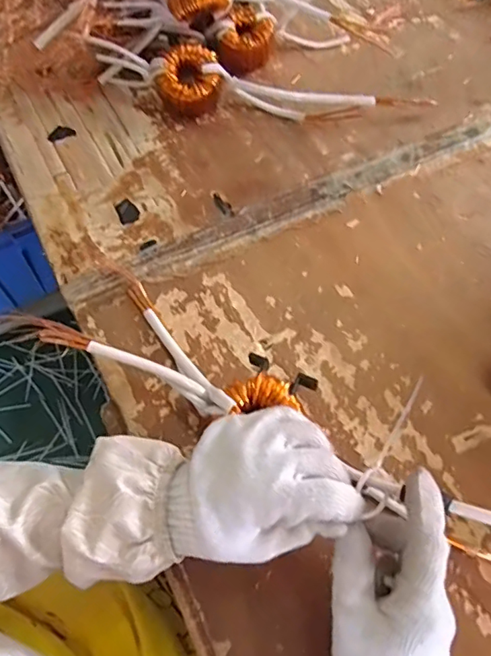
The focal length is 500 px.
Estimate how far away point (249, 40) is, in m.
0.634
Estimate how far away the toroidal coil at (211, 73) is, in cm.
60.5
